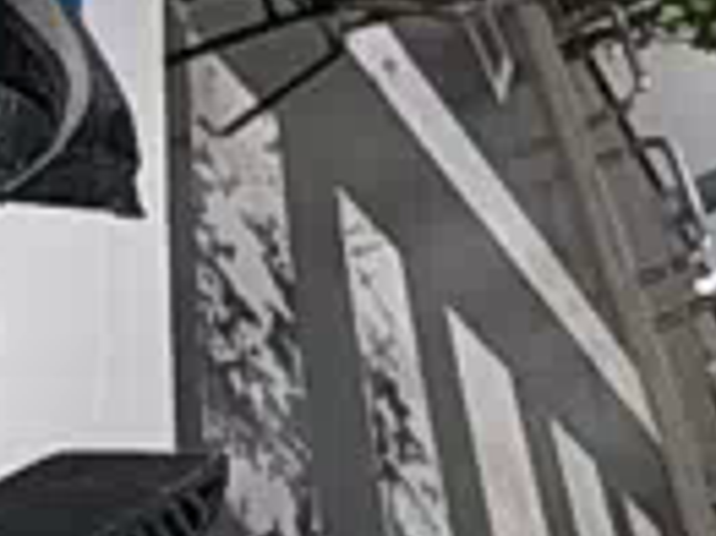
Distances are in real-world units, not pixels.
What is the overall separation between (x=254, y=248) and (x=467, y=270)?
1.722 metres

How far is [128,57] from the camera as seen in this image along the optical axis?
2.572 feet

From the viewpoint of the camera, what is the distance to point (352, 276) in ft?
10.939

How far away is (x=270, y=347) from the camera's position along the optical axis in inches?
105.59

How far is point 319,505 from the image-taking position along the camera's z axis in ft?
8.536

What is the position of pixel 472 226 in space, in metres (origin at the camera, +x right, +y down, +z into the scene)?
(0.467, -0.162, 4.856)

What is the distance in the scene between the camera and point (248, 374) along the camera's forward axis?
254.2 cm

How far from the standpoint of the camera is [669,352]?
7.514 m

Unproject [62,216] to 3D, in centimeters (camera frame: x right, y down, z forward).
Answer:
(-14.2, -2.9, 65.1)

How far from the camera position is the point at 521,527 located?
3.752 metres

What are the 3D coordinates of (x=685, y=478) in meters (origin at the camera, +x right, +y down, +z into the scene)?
(1.870, 1.224, 6.780)

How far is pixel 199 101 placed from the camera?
287.8 centimetres

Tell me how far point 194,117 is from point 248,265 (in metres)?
0.361

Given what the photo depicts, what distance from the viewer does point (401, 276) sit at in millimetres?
3734
